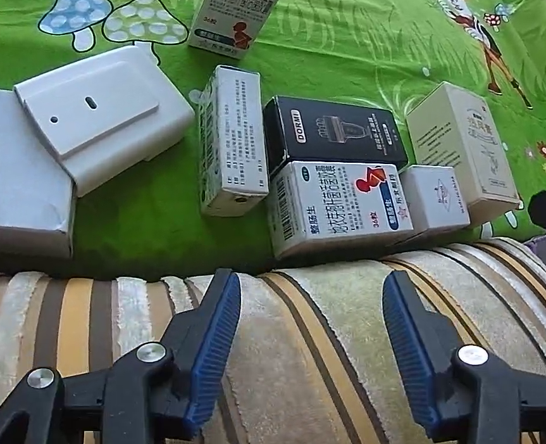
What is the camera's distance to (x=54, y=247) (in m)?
0.140

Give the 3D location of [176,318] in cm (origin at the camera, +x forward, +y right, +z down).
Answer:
(9.7, -2.5, 2.5)

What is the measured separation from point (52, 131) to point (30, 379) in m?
0.108

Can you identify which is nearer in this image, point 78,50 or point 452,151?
point 78,50

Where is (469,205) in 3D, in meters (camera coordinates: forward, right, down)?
(0.231, 0.127, -0.008)

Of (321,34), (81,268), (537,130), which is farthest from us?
(537,130)

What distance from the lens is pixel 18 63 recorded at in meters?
0.178

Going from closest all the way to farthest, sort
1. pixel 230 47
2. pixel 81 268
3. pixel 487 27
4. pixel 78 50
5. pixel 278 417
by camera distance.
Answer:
pixel 278 417
pixel 81 268
pixel 78 50
pixel 230 47
pixel 487 27

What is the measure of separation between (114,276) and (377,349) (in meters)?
0.123

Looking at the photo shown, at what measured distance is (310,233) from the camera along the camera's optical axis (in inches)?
6.94

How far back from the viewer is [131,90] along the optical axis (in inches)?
6.82

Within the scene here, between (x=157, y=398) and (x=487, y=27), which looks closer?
(x=157, y=398)

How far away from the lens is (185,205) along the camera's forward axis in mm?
197

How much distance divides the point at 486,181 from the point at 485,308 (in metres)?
0.100

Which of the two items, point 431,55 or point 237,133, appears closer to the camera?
point 237,133

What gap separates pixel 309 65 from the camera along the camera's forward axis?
0.891ft

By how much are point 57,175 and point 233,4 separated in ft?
0.447

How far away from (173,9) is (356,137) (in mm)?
157

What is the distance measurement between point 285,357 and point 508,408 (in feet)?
0.268

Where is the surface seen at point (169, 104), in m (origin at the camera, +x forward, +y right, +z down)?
(0.187, -0.054, -0.058)

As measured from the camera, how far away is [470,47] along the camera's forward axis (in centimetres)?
40.9

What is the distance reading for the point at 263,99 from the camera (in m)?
0.243

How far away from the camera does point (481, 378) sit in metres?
0.068
